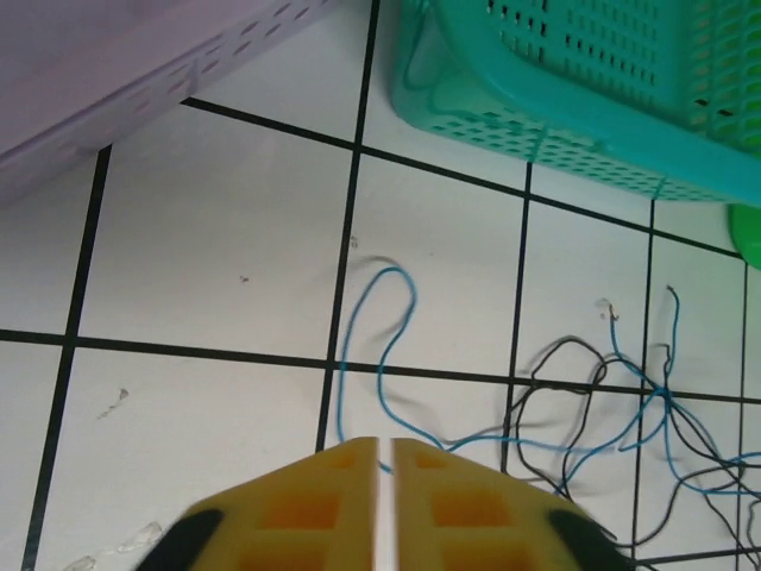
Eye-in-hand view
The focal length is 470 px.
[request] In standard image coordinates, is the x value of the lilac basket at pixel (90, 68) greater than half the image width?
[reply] No.
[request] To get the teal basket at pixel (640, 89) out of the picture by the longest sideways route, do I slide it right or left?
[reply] Left.
